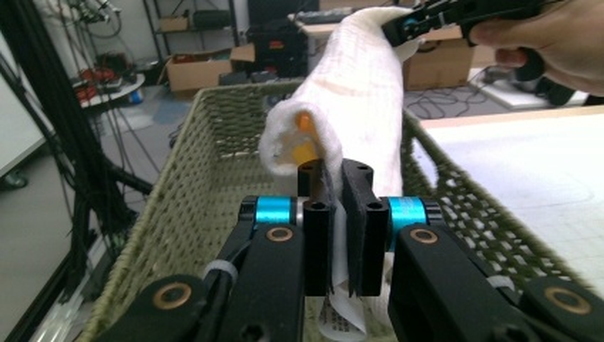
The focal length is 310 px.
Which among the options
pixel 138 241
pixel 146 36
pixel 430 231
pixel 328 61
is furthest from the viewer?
pixel 146 36

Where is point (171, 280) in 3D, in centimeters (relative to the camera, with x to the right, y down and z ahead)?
(-2.4, 2.1, 5.8)

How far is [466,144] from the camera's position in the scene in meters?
0.524

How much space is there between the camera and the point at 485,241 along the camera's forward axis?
223 mm

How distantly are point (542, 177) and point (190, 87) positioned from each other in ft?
8.135

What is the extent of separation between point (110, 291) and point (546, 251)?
0.259 metres

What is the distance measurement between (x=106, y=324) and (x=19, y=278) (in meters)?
1.456

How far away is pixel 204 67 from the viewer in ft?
7.961

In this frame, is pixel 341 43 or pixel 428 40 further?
pixel 428 40

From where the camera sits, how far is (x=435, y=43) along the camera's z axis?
7.678 ft

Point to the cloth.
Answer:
(356,100)

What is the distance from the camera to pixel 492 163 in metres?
0.474

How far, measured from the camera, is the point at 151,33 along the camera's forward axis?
9.235 feet

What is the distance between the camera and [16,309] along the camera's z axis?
1082 mm

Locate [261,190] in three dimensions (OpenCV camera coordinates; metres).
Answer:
(-0.053, 0.028, 0.420)

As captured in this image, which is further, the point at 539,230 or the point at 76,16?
the point at 76,16

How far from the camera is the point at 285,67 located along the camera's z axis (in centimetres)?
281.7

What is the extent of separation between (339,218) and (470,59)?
9.384ft
